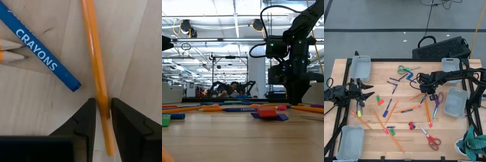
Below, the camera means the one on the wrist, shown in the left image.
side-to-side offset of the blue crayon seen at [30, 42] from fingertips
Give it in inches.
left 1.7 in
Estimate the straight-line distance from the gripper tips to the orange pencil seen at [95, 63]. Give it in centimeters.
3.2 cm
